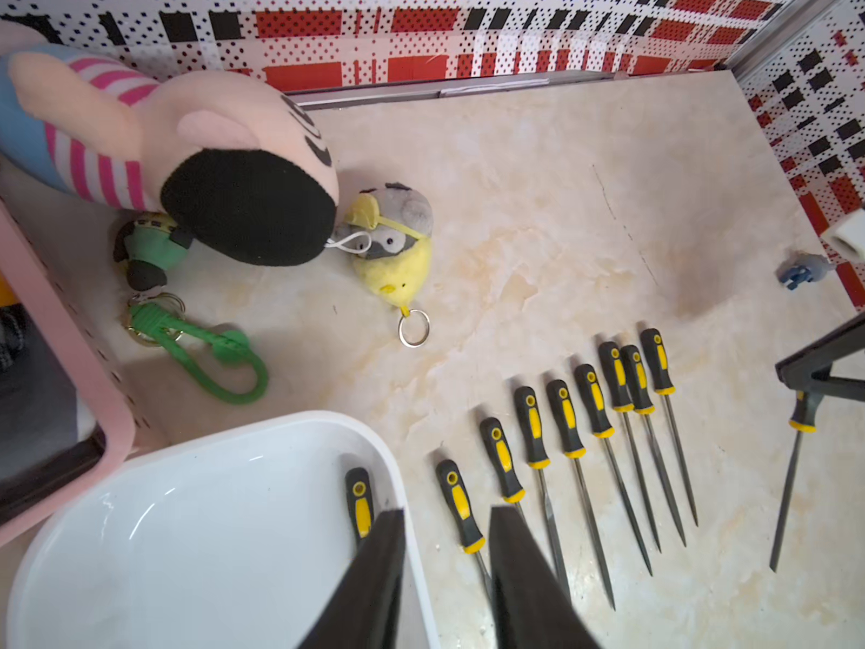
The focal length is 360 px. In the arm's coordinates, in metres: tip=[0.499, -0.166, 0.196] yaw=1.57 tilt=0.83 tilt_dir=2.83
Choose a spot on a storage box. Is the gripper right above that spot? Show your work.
Storage box: at (174, 534)
Spot straight below the gripper: (366, 478)
Offset right in the image ~ -0.109 m
Offset up in the image ~ -0.027 m
Image right, in the arm's axes = (cos(yaw), sin(yaw)) = (cos(1.57), sin(1.57)) = (0.001, 1.000)
Image up, in the arm's axes = (-sin(yaw), cos(yaw)) = (-1.000, 0.001)
Move = offset right * image right + offset up * image up = -0.109 * (0.001, 1.000) + (-0.027) * (-1.000, 0.001) = (0.027, -0.109) m
Target = tip + move = (0.499, -0.166) + (0.027, -0.109) = (0.526, -0.275) m
Length of the move = sqrt(0.027**2 + (-0.109)**2) = 0.112 m
Lined up (within 0.02 m)? 0.112 >= 0.02, so no
